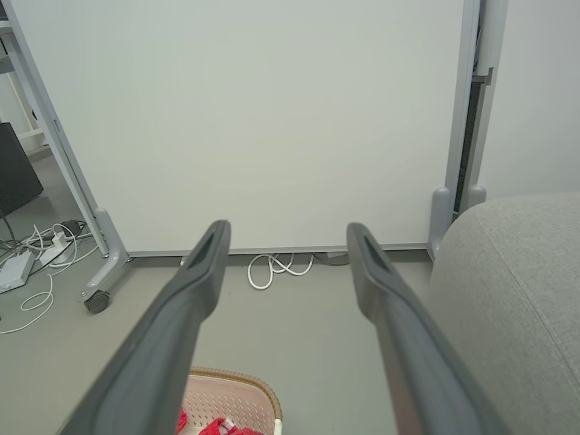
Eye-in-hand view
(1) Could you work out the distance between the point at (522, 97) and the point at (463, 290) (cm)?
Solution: 47.3 cm
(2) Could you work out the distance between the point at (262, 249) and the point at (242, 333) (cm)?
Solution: 24.9 cm
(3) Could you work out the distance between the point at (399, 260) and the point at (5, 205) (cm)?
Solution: 216.3 cm
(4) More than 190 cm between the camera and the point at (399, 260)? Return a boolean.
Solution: False
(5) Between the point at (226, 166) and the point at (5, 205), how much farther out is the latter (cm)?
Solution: 91.8 cm
